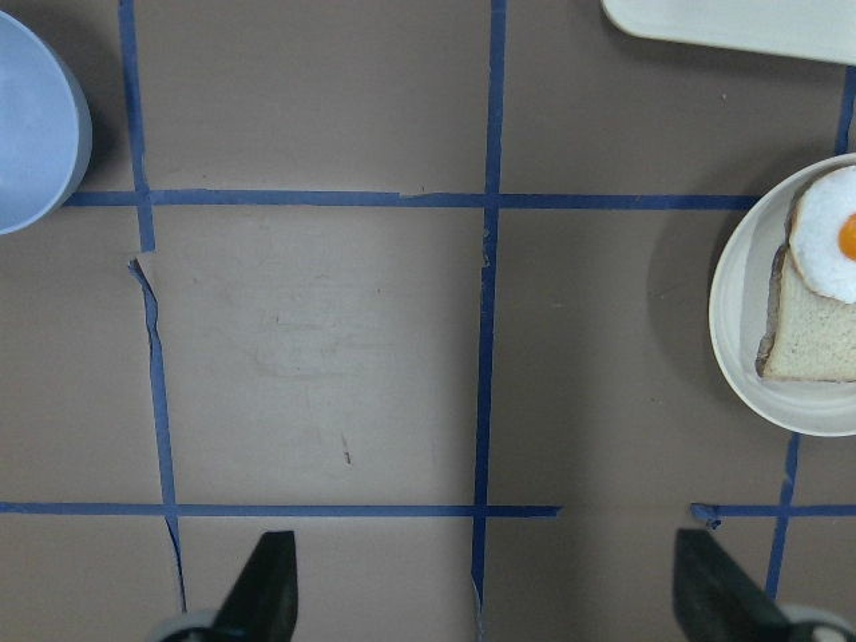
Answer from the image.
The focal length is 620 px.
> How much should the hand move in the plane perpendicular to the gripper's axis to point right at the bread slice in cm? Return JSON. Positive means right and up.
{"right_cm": 25.2, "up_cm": 1.4}
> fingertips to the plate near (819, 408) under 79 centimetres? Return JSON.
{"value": true}
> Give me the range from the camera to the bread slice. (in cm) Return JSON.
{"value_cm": 43.7}
